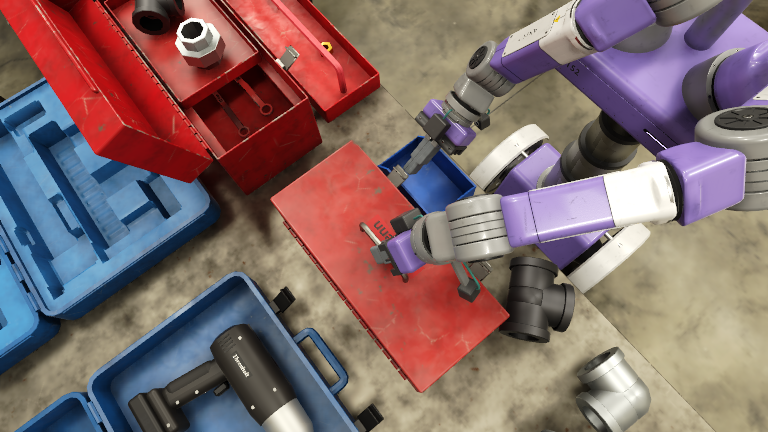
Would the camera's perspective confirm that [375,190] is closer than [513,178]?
Yes

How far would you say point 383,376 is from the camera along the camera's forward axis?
0.87 meters

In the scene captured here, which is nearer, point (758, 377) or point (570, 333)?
point (570, 333)

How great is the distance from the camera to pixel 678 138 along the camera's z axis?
2.737 feet

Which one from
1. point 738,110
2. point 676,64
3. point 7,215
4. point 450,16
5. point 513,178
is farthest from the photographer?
point 450,16

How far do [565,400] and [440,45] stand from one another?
173.8 centimetres

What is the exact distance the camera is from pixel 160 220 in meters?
0.95

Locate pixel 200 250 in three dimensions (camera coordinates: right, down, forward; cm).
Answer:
(-37.1, 7.0, 96.6)

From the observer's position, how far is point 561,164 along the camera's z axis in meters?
1.34

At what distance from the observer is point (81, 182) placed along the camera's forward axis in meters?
1.02

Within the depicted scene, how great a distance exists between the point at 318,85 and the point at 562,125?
130.4cm

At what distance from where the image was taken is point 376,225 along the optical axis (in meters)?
0.79

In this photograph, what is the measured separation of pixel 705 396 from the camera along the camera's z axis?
1.65 metres

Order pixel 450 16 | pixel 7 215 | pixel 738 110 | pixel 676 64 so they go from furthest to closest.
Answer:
pixel 450 16, pixel 7 215, pixel 676 64, pixel 738 110

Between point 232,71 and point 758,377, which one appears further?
point 758,377

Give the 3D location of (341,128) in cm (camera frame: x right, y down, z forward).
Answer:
(-9.3, -19.2, 105.0)

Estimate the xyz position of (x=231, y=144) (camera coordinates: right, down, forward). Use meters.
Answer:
(-0.333, -0.156, 1.042)

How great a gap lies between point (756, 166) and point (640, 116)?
41.7cm

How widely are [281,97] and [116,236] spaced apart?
453 mm

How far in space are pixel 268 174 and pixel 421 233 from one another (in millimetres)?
496

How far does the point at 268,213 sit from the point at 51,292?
42.1 cm

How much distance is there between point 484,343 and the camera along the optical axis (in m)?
0.88

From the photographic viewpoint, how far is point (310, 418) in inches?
33.37
